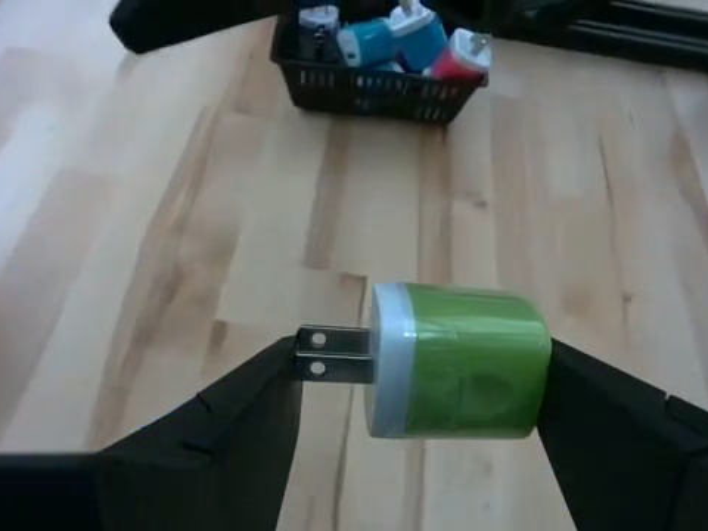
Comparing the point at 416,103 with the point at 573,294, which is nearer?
the point at 573,294

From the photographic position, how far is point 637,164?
379 millimetres

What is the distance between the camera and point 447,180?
0.355 metres

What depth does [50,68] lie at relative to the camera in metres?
0.382

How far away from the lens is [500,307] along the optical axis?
0.093 m

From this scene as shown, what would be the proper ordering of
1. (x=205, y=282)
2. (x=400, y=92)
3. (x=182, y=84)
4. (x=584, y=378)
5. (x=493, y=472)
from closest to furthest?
(x=584, y=378), (x=493, y=472), (x=205, y=282), (x=400, y=92), (x=182, y=84)

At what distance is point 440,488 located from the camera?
0.248 meters

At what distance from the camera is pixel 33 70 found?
38.1 cm

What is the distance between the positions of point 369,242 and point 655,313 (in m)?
0.199

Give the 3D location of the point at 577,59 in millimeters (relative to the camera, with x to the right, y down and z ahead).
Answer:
(211, -194, 440)

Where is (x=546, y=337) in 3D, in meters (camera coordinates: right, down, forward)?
(0.037, 0.014, 0.089)

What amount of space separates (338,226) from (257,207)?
0.057 metres

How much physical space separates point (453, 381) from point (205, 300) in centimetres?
23.4

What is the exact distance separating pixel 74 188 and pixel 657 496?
0.361 meters

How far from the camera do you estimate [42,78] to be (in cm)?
37.6

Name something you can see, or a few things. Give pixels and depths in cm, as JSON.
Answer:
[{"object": "green plug charger", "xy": [468, 366], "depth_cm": 8.6}]

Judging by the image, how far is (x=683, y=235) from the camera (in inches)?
13.64

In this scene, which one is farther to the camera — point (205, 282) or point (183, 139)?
point (183, 139)
